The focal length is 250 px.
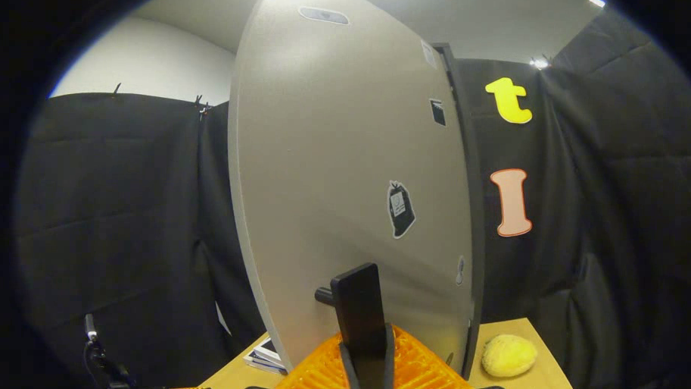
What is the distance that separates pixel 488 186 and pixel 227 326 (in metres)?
1.496

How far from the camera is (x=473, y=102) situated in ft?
2.950

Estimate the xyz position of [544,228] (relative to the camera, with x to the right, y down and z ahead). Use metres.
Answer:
(0.866, 0.135, 0.794)

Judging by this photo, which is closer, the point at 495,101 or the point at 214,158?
the point at 495,101

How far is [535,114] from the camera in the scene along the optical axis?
2.701 ft

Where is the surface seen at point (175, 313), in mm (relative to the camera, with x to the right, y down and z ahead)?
(-792, 550, 771)

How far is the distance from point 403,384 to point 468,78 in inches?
48.20

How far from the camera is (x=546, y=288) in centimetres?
74.2

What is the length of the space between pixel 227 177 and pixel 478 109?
1.206 m

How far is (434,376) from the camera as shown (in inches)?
2.62

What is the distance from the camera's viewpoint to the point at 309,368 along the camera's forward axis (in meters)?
0.079

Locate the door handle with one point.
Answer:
(359,313)

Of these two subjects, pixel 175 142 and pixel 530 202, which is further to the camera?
pixel 175 142

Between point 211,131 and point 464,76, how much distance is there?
1.306 m

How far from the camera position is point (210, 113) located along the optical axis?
1.189m

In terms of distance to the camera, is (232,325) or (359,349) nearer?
(359,349)

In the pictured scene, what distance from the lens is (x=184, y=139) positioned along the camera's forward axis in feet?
3.535

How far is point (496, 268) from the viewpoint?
2.752 ft
